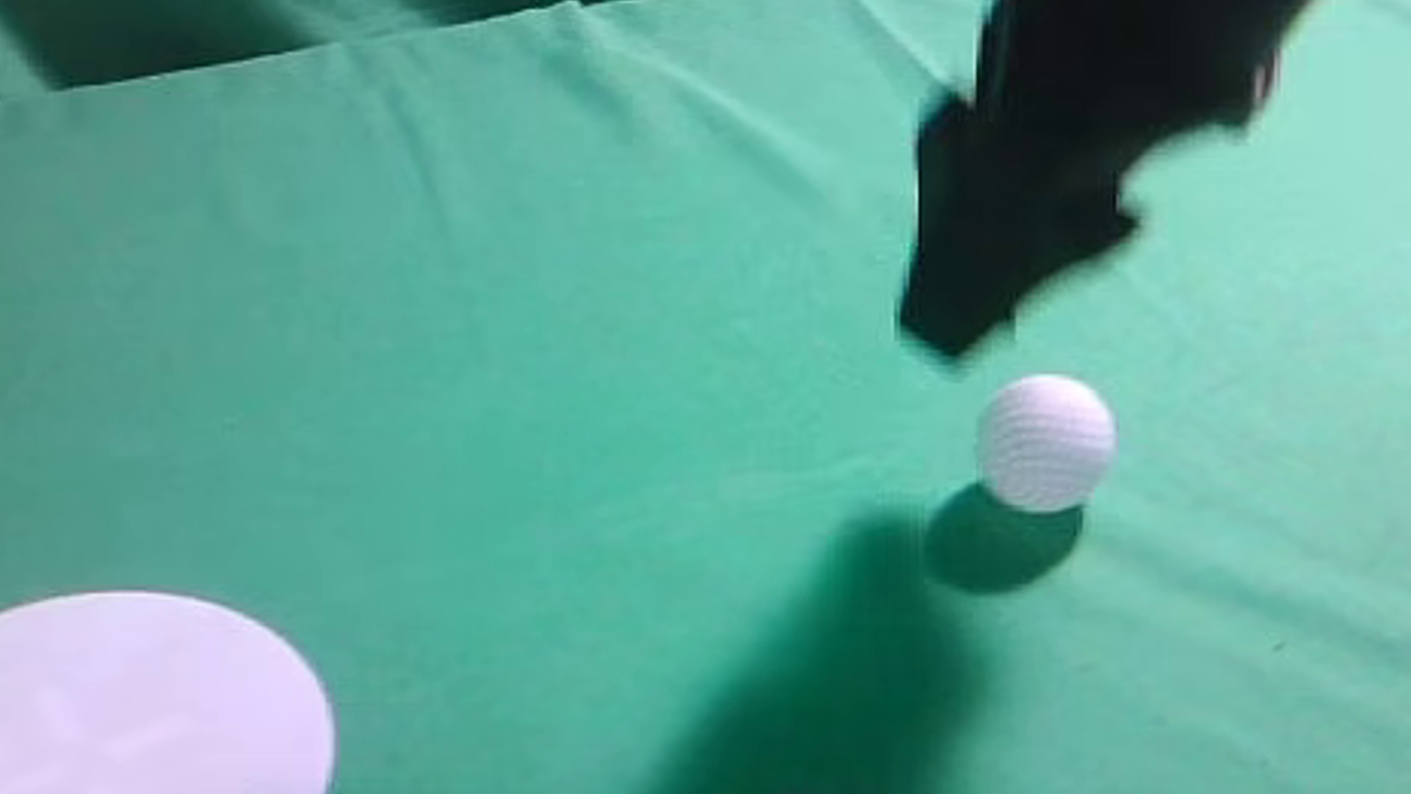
The true width of the ball at (1044, 430) is 1.5 inches.
